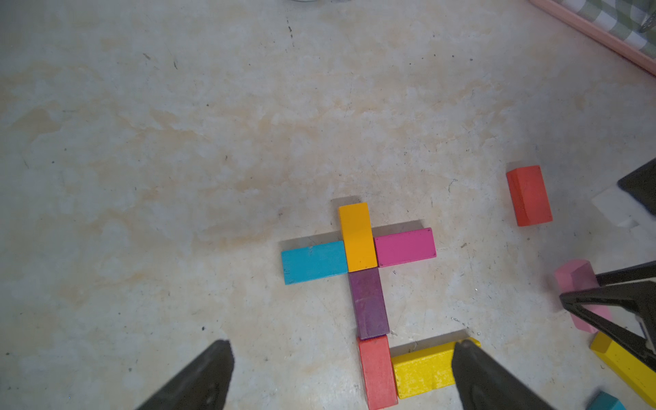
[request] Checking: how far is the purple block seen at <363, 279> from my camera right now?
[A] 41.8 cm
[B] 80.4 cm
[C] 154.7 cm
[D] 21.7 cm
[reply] [D]
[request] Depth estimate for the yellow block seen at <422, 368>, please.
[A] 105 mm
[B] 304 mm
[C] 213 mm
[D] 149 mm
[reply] [C]
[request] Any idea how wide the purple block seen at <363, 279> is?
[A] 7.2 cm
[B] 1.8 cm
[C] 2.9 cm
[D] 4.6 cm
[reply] [C]
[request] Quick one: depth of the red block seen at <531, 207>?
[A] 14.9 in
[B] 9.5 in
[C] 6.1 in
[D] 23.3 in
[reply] [B]
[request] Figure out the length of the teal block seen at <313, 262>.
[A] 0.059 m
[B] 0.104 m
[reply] [A]
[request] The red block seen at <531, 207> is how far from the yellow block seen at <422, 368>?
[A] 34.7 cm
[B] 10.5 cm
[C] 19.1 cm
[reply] [C]
